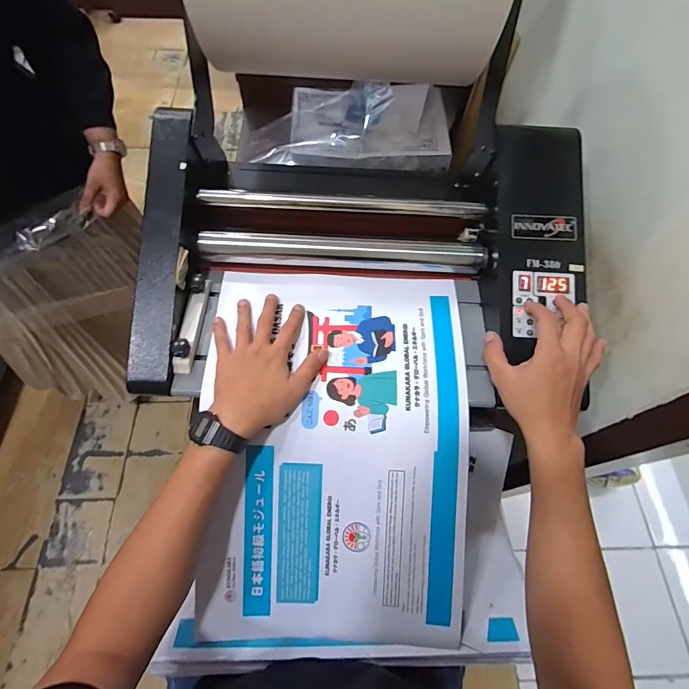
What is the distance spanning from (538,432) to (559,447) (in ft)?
0.079

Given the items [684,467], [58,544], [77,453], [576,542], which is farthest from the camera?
[684,467]

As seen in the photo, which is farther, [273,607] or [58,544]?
[58,544]

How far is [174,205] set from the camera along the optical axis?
0.476 meters

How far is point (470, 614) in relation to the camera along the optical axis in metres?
0.498

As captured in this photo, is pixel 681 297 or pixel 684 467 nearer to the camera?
pixel 681 297

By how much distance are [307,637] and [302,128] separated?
92.7 cm

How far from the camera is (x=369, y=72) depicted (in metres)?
0.500

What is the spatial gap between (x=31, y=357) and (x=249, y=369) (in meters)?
0.999

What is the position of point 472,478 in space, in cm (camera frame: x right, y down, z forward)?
(21.1, 22.2, 63.4)

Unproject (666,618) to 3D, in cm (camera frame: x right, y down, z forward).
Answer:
(95.4, 81.1, 113.8)

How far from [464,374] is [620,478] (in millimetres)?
1009

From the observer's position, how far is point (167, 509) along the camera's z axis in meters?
0.379

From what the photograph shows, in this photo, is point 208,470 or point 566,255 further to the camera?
point 566,255

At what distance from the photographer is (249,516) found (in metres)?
0.461

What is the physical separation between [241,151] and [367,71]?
1.514 feet

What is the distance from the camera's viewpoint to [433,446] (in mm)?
459

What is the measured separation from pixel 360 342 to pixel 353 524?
0.732ft

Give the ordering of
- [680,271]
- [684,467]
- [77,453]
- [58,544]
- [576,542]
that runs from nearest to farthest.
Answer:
1. [576,542]
2. [680,271]
3. [58,544]
4. [77,453]
5. [684,467]

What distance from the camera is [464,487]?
46.0 cm

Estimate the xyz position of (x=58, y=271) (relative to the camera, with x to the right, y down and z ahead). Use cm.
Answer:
(-61.1, -15.7, 81.9)

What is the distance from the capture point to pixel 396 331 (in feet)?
1.649

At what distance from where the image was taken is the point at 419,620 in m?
0.470
